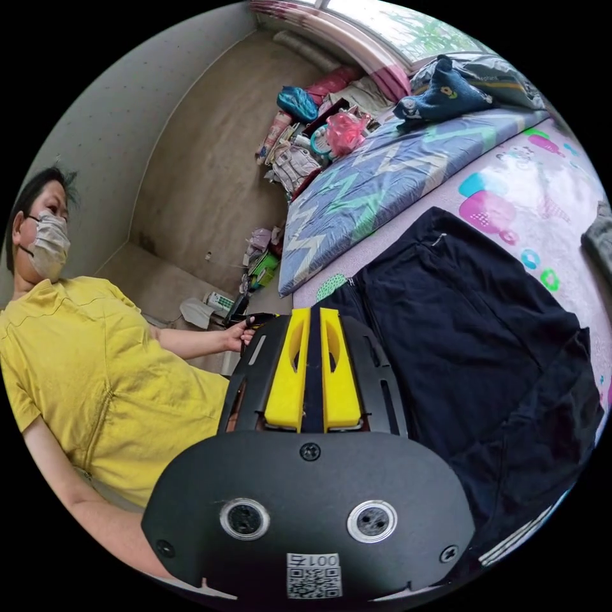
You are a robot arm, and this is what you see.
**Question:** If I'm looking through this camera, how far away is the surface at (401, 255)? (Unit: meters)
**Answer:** 0.465m.

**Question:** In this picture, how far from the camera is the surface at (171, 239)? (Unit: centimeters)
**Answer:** 260.3cm.

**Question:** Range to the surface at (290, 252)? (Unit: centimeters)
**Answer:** 94.2cm.

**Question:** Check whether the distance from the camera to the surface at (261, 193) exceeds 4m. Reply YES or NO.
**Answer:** NO.

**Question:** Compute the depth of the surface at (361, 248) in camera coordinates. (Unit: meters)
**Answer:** 0.623m.

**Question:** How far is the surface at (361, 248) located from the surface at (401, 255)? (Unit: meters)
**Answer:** 0.189m.

